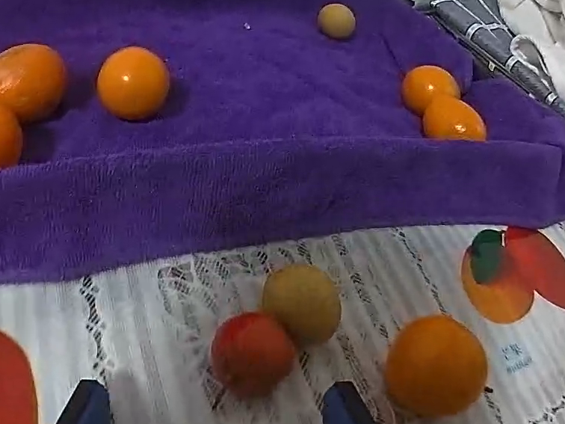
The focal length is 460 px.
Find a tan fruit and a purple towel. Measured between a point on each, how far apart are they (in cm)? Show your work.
Tan fruit: at (301, 303), depth ≈ 13.3 cm
Purple towel: at (193, 173), depth ≈ 14.0 cm
Difference in the image plane ≈ 5.1 cm
Depth difference = 14.0 − 13.3 = 0.7 cm
Straight-line distance = √(difference in the image plane² + depth difference²) = √(5.1² + 0.7²) = 5.1 cm
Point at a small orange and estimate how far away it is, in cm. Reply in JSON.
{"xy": [435, 365], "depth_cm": 11.9}
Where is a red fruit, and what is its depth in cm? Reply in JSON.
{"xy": [252, 352], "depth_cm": 12.2}
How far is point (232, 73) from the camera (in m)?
0.23
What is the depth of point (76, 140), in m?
0.18
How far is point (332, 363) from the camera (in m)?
0.14
